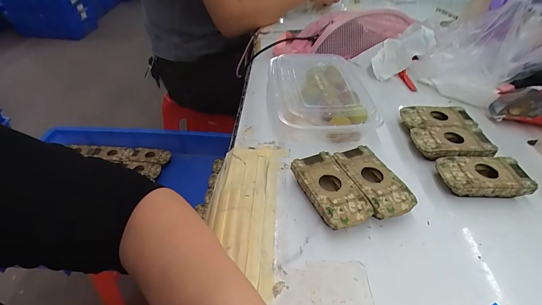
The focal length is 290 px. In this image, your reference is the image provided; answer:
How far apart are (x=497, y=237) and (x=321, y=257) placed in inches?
7.39

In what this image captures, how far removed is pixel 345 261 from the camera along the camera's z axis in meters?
0.274

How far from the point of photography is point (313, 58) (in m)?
0.479

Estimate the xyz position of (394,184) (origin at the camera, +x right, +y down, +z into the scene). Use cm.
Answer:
(13.5, 3.5, 31.4)

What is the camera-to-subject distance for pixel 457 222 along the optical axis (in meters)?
0.311

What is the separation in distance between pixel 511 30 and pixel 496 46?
0.025 m

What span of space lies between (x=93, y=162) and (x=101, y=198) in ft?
0.116

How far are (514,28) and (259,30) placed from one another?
0.483 m

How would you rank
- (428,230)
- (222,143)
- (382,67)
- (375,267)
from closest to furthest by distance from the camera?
1. (375,267)
2. (428,230)
3. (382,67)
4. (222,143)

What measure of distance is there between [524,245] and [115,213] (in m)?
0.409

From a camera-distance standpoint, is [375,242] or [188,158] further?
[188,158]

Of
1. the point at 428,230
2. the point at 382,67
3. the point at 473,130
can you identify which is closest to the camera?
the point at 428,230

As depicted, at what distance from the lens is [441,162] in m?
0.348

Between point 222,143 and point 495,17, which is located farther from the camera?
point 222,143

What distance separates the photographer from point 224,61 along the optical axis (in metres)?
0.824

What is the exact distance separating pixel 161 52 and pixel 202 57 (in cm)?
12.5

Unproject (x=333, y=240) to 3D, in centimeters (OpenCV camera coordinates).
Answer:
(6.3, 8.9, 29.0)

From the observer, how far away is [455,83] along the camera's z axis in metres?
0.477

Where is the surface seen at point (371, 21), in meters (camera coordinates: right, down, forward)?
(0.215, -0.278, 0.614)

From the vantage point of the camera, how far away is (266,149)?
1.274 feet

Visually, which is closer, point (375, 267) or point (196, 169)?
point (375, 267)

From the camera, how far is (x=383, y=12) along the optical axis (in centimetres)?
58.2

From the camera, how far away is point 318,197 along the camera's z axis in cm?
29.9
